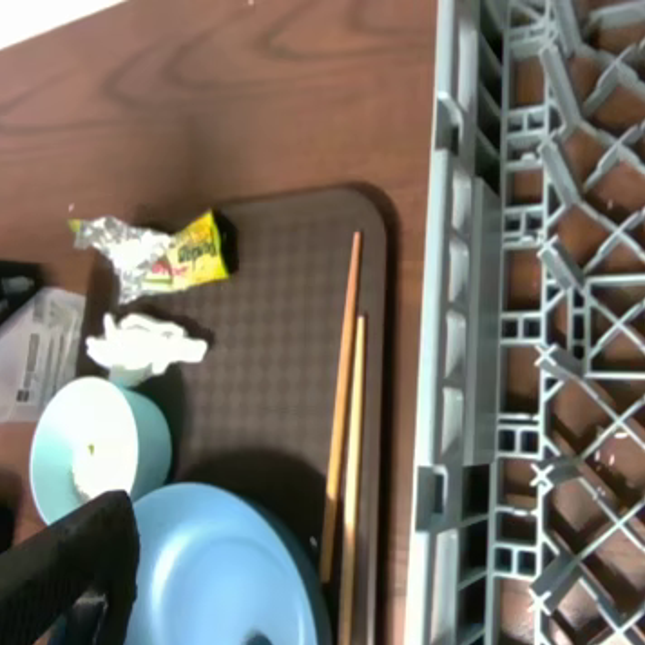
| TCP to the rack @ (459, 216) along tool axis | 25.0 centimeters. |
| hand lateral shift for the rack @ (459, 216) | 2.7 centimeters right. |
